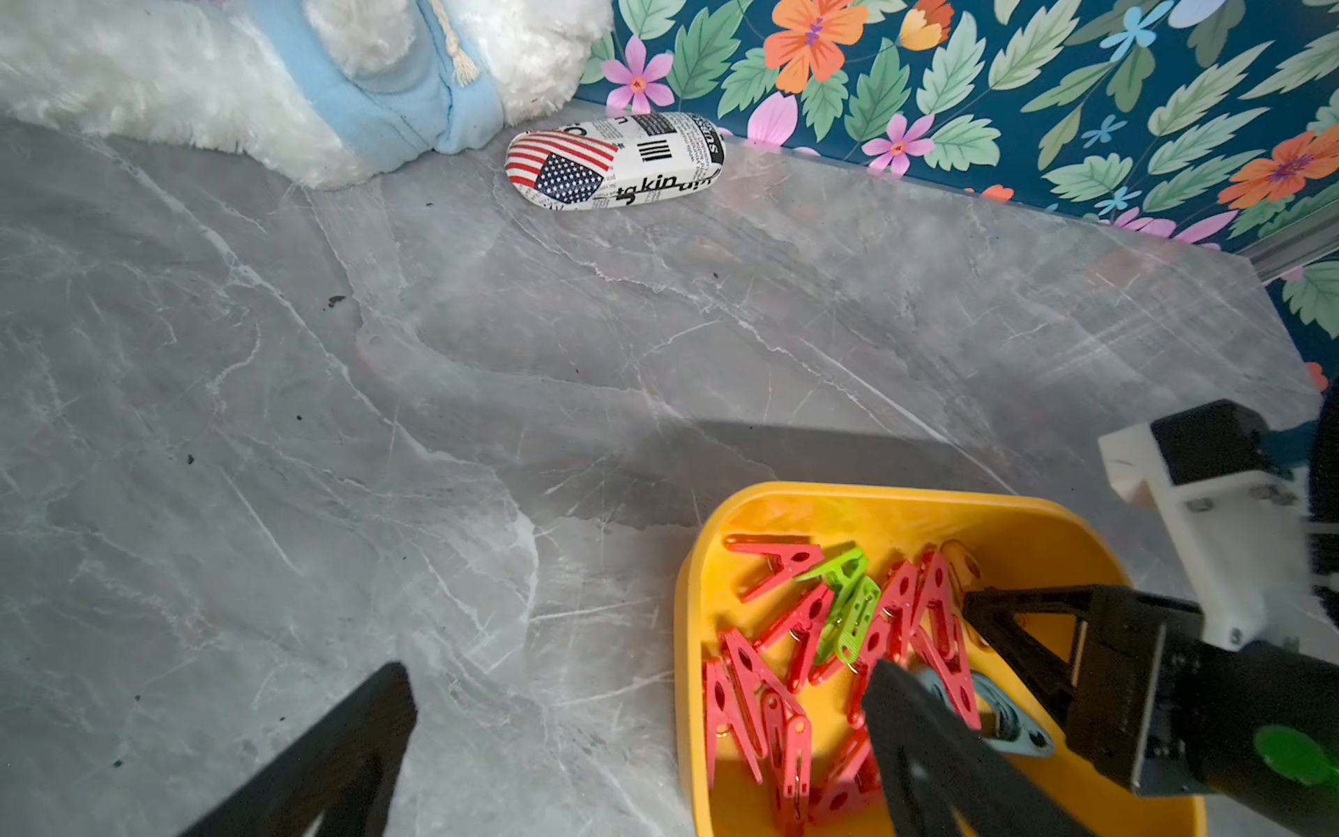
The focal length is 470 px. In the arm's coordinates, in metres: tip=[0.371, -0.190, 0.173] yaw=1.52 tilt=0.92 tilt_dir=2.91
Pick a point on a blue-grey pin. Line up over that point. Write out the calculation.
Blue-grey pin: pixel (1015, 732)
Going straight down, the gripper lands at: (577, 665)
Error right in the image ≈ 0.221 m
Error up in the image ≈ -0.029 m
Image right, in the arm's axes = (cos(yaw), sin(yaw)) = (cos(1.52), sin(1.52)) = (0.051, 0.999)
Image up, in the arm's axes = (-sin(yaw), cos(yaw)) = (-0.999, 0.051)
Move = error right × image right + error up × image up = 0.221 × (0.051, 0.999) + (-0.029) × (-0.999, 0.051) = (0.040, 0.219) m
Goal = tip + move = (0.371, -0.190) + (0.040, 0.219) = (0.411, 0.029) m
Distance to move = √(0.040² + 0.219²) = 0.223 m
Lined up to begin with (within 0.02 m)? 0.223 ≥ 0.02, so no
